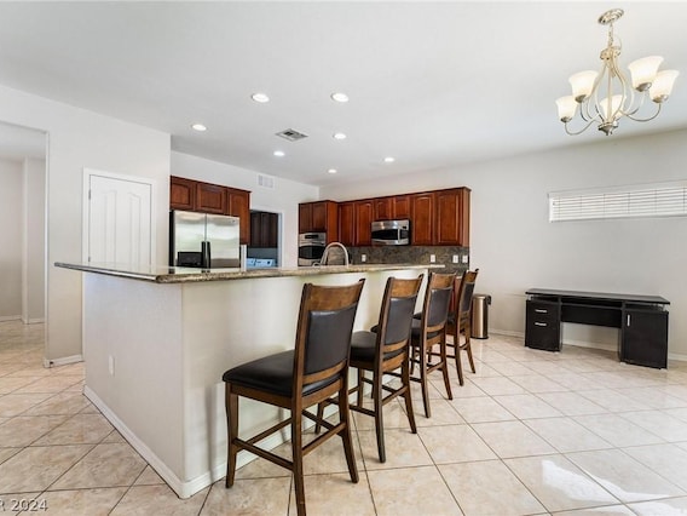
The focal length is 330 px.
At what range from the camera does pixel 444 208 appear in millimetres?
5235

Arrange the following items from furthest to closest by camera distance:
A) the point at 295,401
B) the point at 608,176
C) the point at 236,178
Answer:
the point at 236,178, the point at 608,176, the point at 295,401

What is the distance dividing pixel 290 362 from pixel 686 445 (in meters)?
2.54

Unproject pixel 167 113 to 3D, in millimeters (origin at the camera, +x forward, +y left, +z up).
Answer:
(3562, 1860, 1537)

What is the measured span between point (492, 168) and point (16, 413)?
5.90m

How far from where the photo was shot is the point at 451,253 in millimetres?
5421

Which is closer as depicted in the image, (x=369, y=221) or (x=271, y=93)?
(x=271, y=93)

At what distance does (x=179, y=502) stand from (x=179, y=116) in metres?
3.55

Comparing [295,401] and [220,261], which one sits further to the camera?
[220,261]

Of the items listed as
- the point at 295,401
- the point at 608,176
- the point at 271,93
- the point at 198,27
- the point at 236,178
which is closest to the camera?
the point at 295,401

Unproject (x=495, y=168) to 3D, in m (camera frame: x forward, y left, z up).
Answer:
(4.99, -2.39, 1.39)

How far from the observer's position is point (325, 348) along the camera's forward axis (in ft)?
4.91

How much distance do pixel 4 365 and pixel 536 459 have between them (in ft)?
16.1

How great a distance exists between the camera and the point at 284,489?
1.64m

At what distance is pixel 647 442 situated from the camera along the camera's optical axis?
1989 millimetres

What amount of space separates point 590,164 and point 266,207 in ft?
17.2

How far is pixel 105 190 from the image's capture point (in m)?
3.74

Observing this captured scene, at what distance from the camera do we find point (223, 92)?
3.09 m

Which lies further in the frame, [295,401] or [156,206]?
[156,206]

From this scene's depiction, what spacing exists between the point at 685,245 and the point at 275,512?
5015mm

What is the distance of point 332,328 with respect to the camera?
4.89ft

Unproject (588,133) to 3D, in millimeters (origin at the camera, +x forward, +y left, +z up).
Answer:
(3871, -3030, 1530)

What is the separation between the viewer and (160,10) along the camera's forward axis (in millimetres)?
2072
